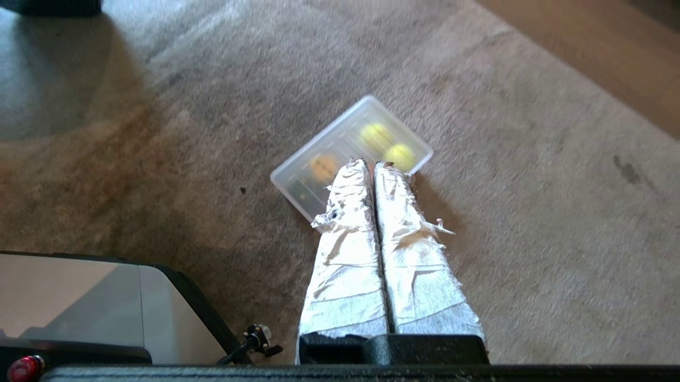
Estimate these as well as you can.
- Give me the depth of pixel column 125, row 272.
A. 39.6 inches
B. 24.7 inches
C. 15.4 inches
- C
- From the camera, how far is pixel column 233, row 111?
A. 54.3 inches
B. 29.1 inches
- B
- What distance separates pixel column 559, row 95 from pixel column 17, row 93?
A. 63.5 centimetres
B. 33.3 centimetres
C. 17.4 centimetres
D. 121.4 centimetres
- D
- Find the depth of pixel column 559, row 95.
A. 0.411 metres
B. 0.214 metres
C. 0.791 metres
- C
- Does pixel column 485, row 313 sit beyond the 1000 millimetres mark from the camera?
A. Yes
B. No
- B
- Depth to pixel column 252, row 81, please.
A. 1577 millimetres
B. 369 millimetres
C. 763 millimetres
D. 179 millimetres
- C
